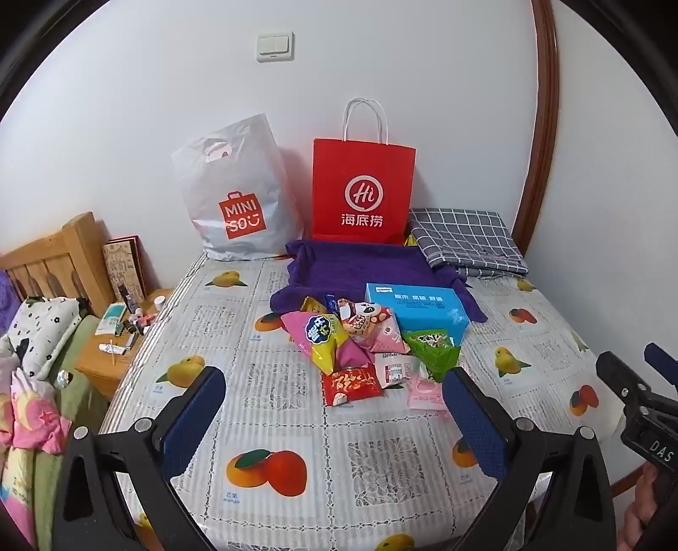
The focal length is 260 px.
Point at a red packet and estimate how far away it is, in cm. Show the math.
Position in the image: (347, 385)
Edge pixels: (324, 391), (377, 379)
Apparent size = √((377 - 324)² + (391 - 379)²) = 54 px
Real size ≈ 6.5 cm
Distance from the camera = focal length × real size / apparent size = 260 × 6.5 / 54 = 31.3 cm
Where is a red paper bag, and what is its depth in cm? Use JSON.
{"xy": [361, 180], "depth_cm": 52.5}
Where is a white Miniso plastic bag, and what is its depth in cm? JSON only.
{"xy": [238, 199], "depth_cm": 49.4}
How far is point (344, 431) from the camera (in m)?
0.260
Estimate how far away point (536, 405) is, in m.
0.272
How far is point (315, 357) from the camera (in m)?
0.316
